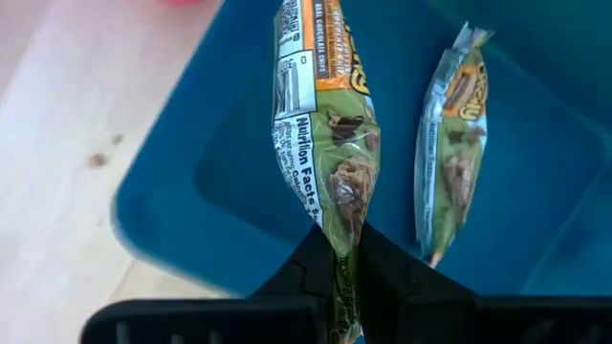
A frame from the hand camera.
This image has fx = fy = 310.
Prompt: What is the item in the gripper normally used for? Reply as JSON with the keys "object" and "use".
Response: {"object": "wrapped snack bar", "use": "eating as a snack"}

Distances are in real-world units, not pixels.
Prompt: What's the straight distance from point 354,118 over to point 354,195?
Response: around 2.3 centimeters

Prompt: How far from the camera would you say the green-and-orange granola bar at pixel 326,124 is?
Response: around 8.7 centimeters

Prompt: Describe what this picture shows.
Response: A black gripper holds a snack bar in a green and orange wrapper above a blue container, where a similar wrapped bar lies, with a pale wood surface to the left.

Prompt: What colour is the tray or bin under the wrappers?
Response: It is blue.

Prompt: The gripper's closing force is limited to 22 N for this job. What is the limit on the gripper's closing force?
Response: The closing force is limited to 22 N.

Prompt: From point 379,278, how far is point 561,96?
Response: around 20.9 centimeters

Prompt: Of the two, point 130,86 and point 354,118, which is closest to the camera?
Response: point 354,118

